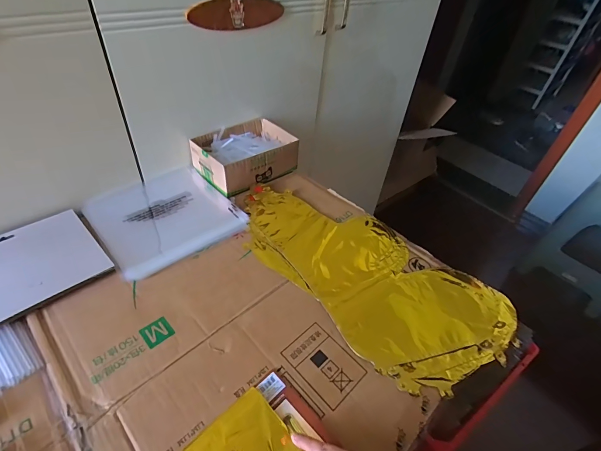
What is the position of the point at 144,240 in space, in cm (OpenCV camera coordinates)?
(-24.9, 2.4, 52.6)

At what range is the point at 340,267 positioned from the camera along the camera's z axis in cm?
52.5

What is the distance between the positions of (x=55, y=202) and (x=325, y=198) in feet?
1.662

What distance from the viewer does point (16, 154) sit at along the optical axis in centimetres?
56.2

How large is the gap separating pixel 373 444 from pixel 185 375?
0.223m

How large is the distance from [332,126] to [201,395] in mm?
1380

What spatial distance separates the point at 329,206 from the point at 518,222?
1.993 metres

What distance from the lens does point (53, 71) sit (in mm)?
567

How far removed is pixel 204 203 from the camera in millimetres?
606

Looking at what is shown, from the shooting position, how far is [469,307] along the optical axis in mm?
491

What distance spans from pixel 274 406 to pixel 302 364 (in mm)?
59

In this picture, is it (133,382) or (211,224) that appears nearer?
(133,382)

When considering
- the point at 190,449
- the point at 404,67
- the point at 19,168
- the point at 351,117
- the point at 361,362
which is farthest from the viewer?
the point at 351,117

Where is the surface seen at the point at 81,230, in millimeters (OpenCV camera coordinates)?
(-344, 7, 518)

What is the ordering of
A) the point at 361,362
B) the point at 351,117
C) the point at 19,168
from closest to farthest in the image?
1. the point at 361,362
2. the point at 19,168
3. the point at 351,117

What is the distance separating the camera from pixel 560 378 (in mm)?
1594

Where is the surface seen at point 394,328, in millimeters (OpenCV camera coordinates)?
(130, 143, 455)

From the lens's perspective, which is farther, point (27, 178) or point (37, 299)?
point (27, 178)

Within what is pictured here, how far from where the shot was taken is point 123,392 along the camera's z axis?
1.191ft

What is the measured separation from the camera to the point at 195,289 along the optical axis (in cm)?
47.2

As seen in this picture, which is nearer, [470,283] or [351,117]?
[470,283]

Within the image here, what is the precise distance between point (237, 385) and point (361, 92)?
1280 mm

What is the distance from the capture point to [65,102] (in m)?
0.594
